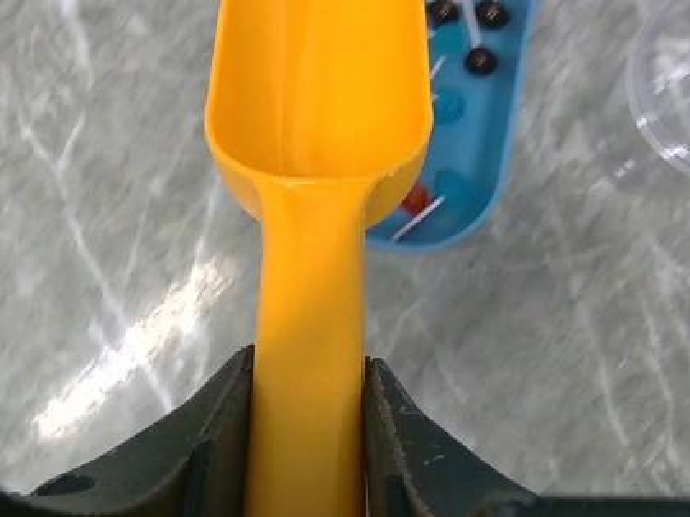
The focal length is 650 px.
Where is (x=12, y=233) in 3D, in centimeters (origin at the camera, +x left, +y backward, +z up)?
(15.2, -29.3, 1.1)

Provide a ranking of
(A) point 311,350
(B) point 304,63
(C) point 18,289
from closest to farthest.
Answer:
(A) point 311,350, (B) point 304,63, (C) point 18,289

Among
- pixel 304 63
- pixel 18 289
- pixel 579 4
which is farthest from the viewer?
pixel 579 4

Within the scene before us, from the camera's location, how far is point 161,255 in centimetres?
29.6

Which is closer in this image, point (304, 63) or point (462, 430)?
point (304, 63)

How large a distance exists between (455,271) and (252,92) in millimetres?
158

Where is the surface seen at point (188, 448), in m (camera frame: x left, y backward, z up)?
(0.022, -0.088, -0.027)

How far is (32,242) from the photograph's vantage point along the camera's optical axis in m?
0.29

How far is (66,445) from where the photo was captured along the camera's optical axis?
289 mm

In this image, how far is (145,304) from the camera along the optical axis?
0.29 meters

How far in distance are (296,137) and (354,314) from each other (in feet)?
0.21

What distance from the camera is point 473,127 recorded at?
0.987 ft

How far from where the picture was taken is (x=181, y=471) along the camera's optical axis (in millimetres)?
78

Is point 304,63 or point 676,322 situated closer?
point 304,63

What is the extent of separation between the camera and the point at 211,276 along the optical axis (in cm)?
29.7

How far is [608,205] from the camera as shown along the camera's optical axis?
309 millimetres

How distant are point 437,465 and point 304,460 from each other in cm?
4.3

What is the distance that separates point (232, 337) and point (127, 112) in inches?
4.51

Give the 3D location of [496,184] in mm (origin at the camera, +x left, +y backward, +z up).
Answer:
(-67, -285, 32)

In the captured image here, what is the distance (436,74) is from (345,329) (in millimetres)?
198

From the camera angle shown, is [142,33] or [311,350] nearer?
[311,350]

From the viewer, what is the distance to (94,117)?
0.30 metres

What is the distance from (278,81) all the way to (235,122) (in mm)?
24
